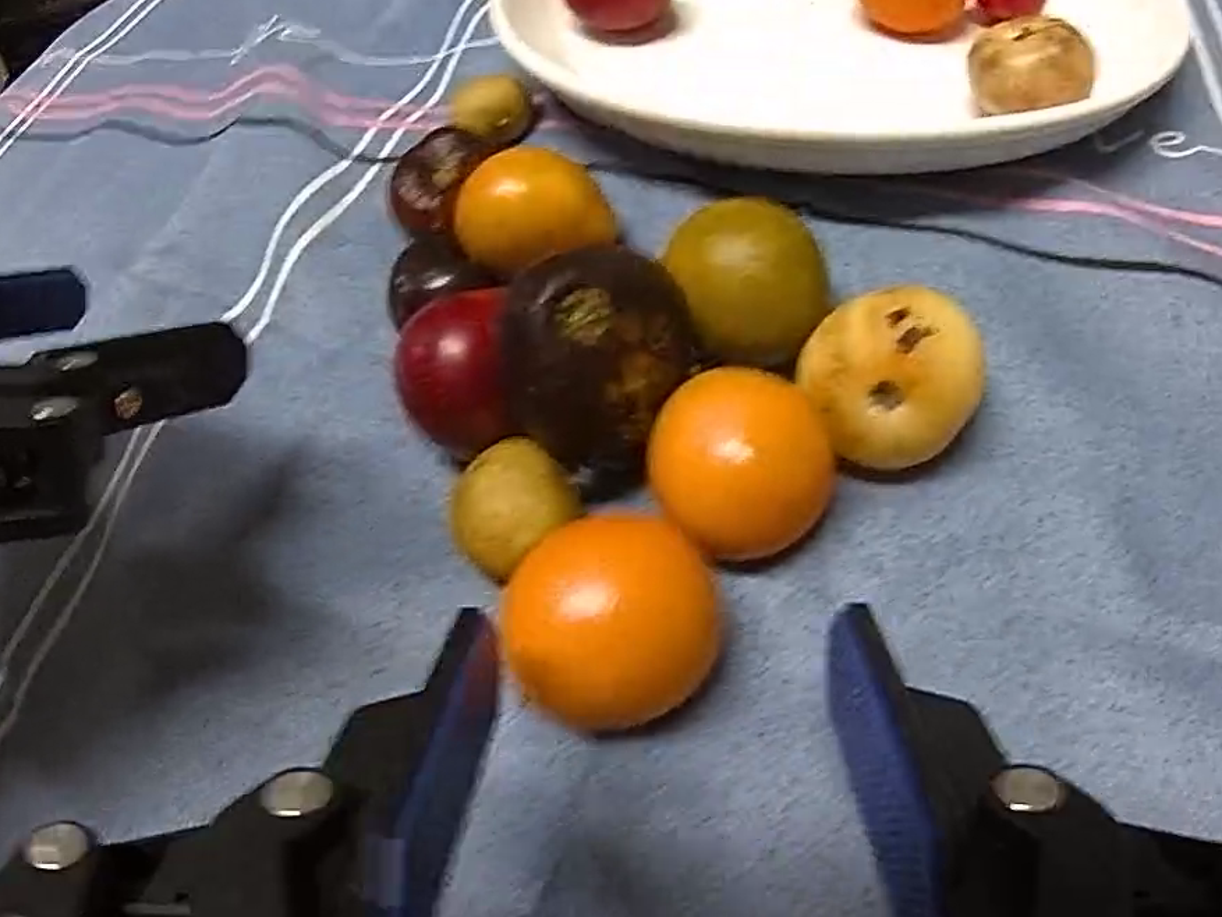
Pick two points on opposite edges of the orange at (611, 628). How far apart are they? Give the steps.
True size ≈ 3.6 cm
Opposite edges: (584, 518), (636, 725)
Size in pixels = sqrt((636 - 584)^2 + (725 - 518)^2) = 213 px
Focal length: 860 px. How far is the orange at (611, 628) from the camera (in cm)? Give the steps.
Depth = focal length * true size / size in pixels = 860 * 3.6 / 213 = 14.5 cm
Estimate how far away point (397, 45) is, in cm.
34.4
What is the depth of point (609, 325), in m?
0.161
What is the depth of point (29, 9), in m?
1.293
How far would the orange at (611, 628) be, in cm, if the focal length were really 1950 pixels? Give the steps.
Depth = focal length * true size / size in pixels = 1950 * 3.6 / 213 = 33.0 cm
